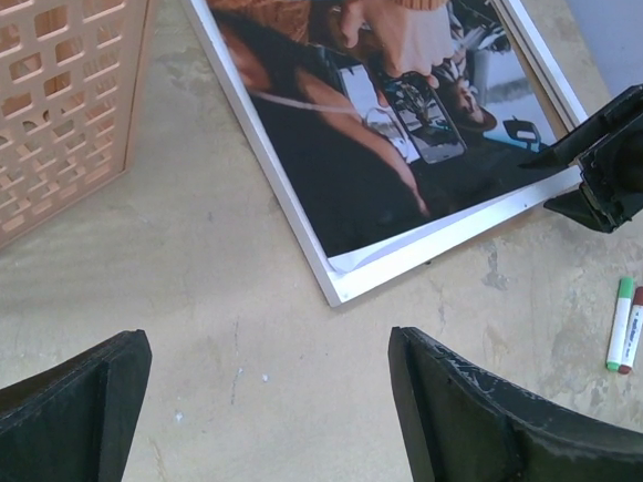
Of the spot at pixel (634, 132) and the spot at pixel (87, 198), the spot at pixel (87, 198) is lower.
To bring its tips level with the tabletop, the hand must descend 0.22 meters.
